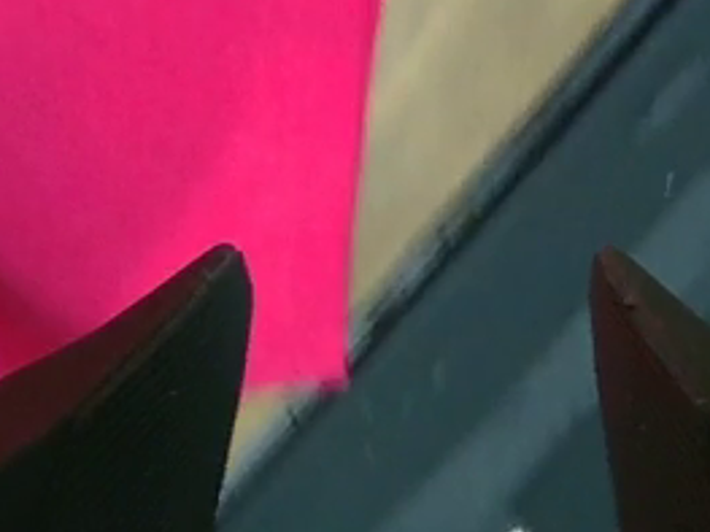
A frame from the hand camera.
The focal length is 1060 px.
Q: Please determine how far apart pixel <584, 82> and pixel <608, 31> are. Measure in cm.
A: 1.4 centimetres.
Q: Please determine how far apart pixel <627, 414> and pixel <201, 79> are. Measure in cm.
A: 14.8 centimetres.
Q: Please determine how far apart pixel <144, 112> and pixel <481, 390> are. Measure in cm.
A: 12.0 centimetres.
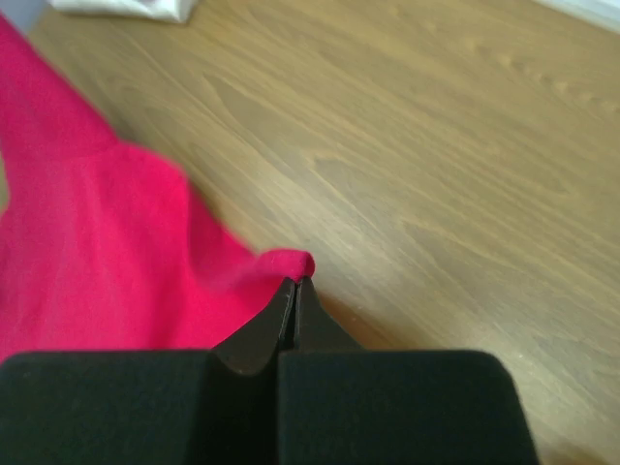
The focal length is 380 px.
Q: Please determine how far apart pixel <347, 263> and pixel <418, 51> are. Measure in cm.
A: 21.5 centimetres.
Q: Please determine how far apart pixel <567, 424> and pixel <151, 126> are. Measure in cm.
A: 49.5 centimetres.
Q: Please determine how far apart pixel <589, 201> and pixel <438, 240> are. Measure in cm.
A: 11.6 centimetres.
